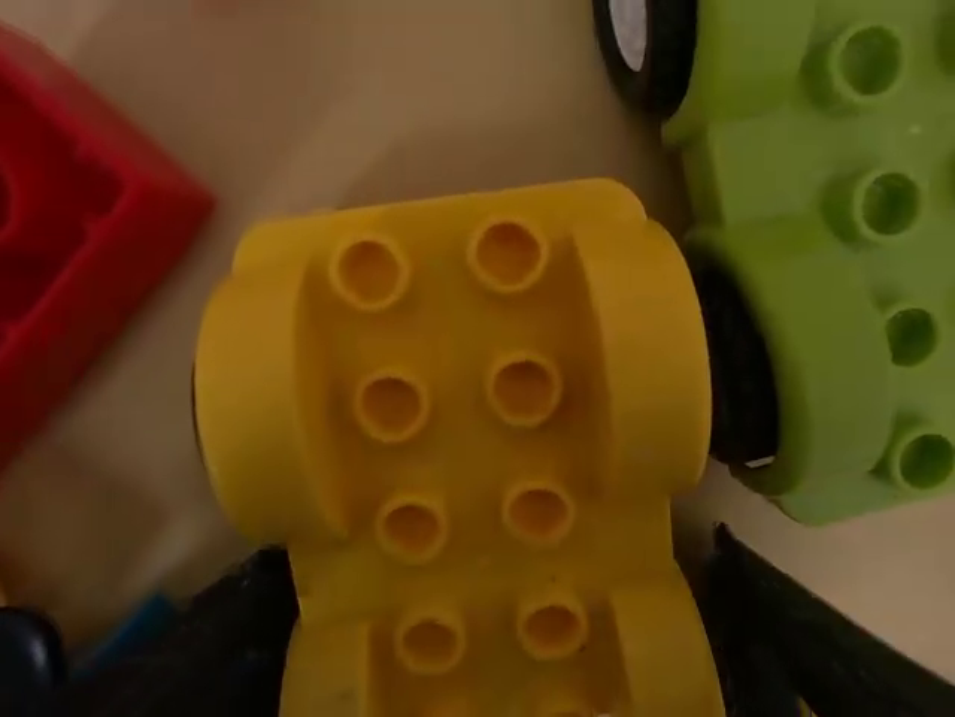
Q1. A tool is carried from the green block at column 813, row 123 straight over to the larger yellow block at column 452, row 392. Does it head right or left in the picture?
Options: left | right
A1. left

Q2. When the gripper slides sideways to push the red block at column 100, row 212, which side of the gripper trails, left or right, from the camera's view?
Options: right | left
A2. right

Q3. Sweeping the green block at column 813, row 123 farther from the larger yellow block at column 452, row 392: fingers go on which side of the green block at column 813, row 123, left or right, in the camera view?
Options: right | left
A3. left

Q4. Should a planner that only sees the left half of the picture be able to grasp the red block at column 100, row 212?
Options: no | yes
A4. yes

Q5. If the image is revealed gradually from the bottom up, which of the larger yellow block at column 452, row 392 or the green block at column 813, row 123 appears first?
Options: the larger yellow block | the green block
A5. the larger yellow block

